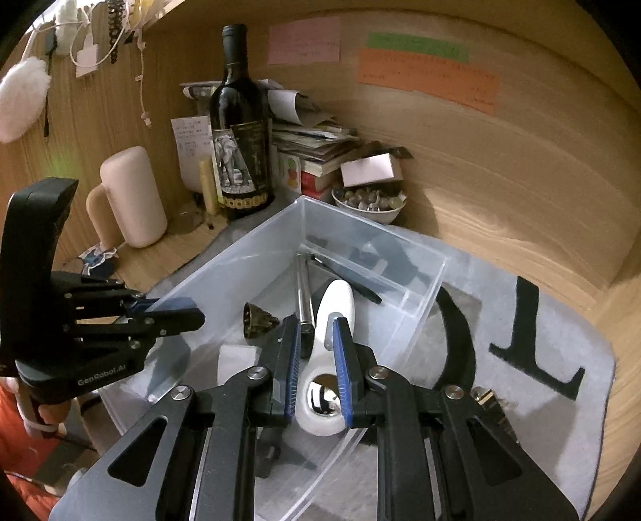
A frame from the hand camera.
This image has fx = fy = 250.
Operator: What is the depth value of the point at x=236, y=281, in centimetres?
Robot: 21.9 centimetres
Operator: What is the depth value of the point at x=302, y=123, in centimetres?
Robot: 31.2 centimetres
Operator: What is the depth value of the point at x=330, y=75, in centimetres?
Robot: 31.2 centimetres
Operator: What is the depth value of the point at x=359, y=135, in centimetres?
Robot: 35.4 centimetres
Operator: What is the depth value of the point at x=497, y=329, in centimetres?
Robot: 21.8 centimetres
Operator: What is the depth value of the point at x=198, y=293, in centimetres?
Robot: 18.5 centimetres
